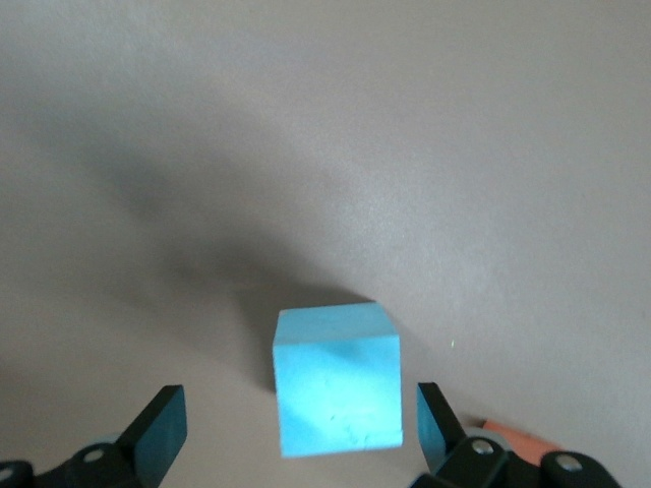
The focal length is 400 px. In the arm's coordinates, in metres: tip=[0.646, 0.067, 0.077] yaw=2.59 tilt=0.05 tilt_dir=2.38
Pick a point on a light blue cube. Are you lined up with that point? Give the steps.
Light blue cube: at (336, 353)
Where the gripper would land: (302, 361)
Offset right in the picture: about 0.017 m
Offset up in the picture: about 0.003 m
Picture right, in the arm's axes = (cos(yaw), sin(yaw)) = (cos(2.59), sin(2.59)) = (-0.852, 0.524)
Picture up, in the arm's axes = (-sin(yaw), cos(yaw)) = (-0.524, -0.852)
Move = offset right * picture right + offset up * picture up = 0.017 * (-0.852, 0.524) + 0.003 * (-0.524, -0.852) = (-0.016, 0.006) m
Target = tip + move = (0.646, 0.067) + (-0.016, 0.006) = (0.630, 0.073) m
Length of the move = sqrt((-0.016)^2 + 0.006^2) = 0.017 m
Lined up (within 0.02 m)? 0.017 < 0.02, so yes
